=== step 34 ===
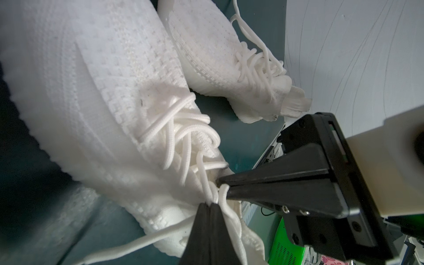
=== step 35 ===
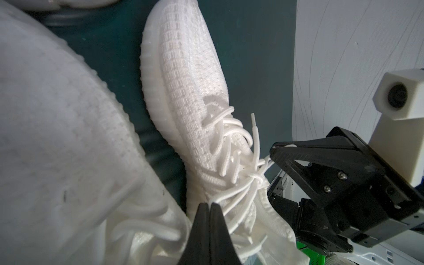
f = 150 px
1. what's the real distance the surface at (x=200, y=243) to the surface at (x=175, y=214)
~0.031 metres.
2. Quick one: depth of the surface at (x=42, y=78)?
~0.062 metres.
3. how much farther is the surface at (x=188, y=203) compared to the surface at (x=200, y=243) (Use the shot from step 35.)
~0.089 metres.
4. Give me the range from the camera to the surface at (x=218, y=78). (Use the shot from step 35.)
~0.139 metres.
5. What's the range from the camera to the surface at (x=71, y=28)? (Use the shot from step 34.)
~0.065 metres.
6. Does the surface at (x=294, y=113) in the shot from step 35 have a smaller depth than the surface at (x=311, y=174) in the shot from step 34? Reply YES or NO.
NO.
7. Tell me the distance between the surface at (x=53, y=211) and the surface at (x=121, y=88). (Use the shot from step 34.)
~0.087 metres.
